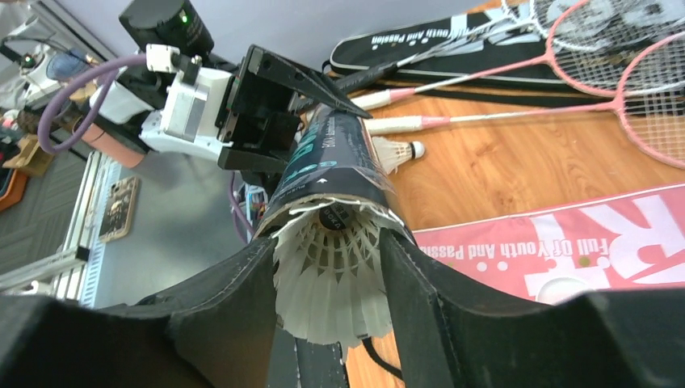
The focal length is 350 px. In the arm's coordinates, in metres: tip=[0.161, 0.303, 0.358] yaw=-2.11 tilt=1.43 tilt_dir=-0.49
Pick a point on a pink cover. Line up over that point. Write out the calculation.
Pink cover: pixel (550, 254)
Spot straight below the gripper: (325, 233)
Gap right in the picture ≈ 0.164 m
Gap up in the picture ≈ 0.089 m (measured parallel to the ground, though from here the point appears below the landing spot)
Picture right, in the arm's axes = (cos(yaw), sin(yaw)) = (cos(-2.11), sin(-2.11)) = (-0.513, -0.858)
Picture up, in the arm's axes = (-sin(yaw), cos(yaw)) = (0.858, -0.513)
Move = gap right × picture right + gap up × picture up = 0.164 × (-0.513, -0.858) + 0.089 × (0.858, -0.513) = (-0.008, -0.186) m
Goal = tip + move = (0.161, 0.303) + (-0.008, -0.186) = (0.153, 0.117) m
Distance to move = √((-0.008)² + (-0.186)²) = 0.186 m
Already lined up (within 0.02 m)? 0.186 ≥ 0.02, so no
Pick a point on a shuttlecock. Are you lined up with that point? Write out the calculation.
Shuttlecock: pixel (396, 153)
Spot straight below the gripper: (325, 233)
Gap right in the picture ≈ -0.004 m
Gap up in the picture ≈ 0.268 m
Picture right, in the arm's axes = (cos(yaw), sin(yaw)) = (cos(-2.11), sin(-2.11)) = (-0.513, -0.858)
Picture up, in the arm's axes = (-sin(yaw), cos(yaw)) = (0.858, -0.513)
Move = gap right × picture right + gap up × picture up = -0.004 × (-0.513, -0.858) + 0.268 × (0.858, -0.513) = (0.232, -0.134) m
Goal = tip + move = (0.161, 0.303) + (0.232, -0.134) = (0.393, 0.169) m
Distance to move = √(0.232² + (-0.134)²) = 0.268 m
Lined up (within 0.02 m)? 0.268 ≥ 0.02, so no
